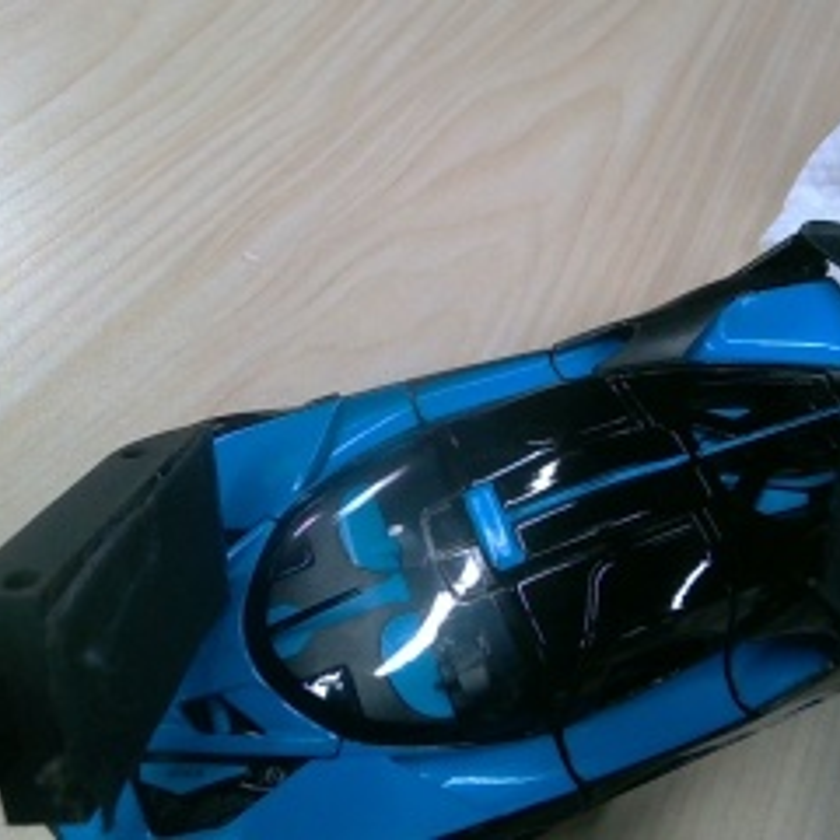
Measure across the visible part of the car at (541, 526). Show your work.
True span ≈ 5.4 cm
Edge pixels: (488, 364), (627, 786)
Span in the image = sqrt((627 - 488)^2 + (786 - 364)^2) = 444 px
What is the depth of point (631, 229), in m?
0.177
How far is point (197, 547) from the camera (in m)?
0.083
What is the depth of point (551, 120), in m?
0.197
